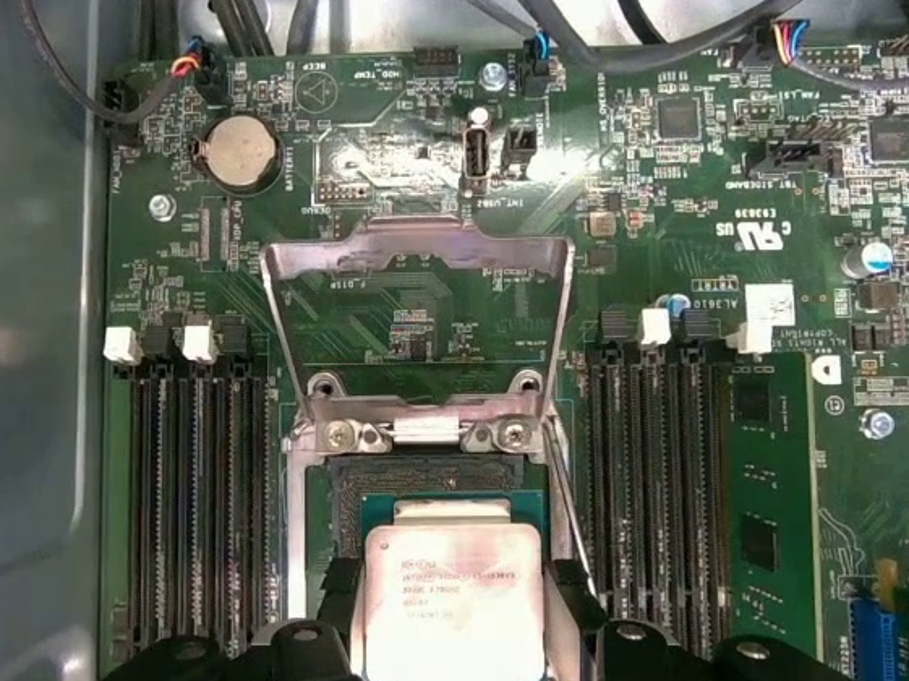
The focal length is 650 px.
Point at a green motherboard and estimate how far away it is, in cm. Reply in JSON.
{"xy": [755, 488], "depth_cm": 15.4}
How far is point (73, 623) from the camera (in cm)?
16.6
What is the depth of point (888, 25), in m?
0.19
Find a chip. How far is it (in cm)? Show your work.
Pixel: (676, 112)
Endpoints: (677, 97), (679, 139)
Size in the image = √((679 − 677)² + (139 − 97)²) = 42 px
Real size ≈ 1.2 cm
Distance from the camera = focal length × real size / size in the image = 650 × 1.2 / 42 = 18.6 cm
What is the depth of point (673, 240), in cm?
17.7
